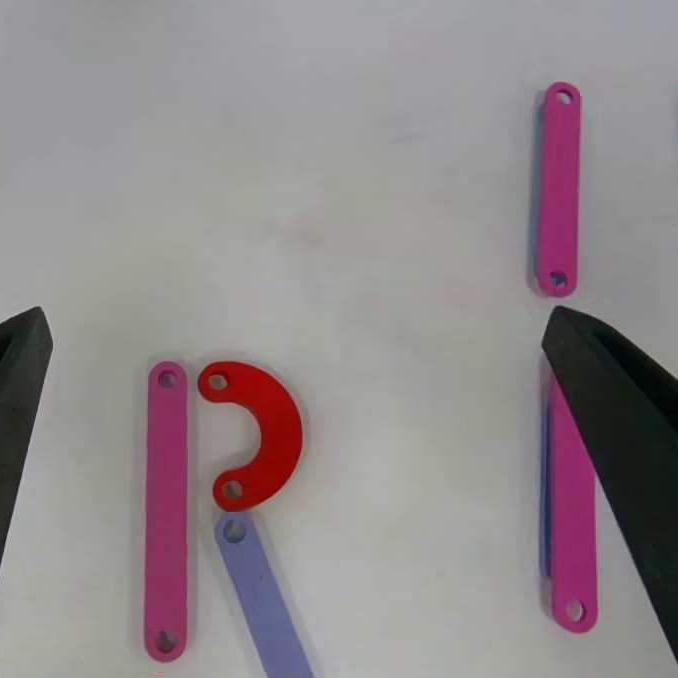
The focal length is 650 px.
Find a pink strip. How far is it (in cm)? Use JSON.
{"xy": [168, 381], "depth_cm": 30.5}
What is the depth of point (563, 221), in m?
0.34
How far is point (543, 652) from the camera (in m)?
0.28
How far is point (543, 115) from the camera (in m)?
0.37
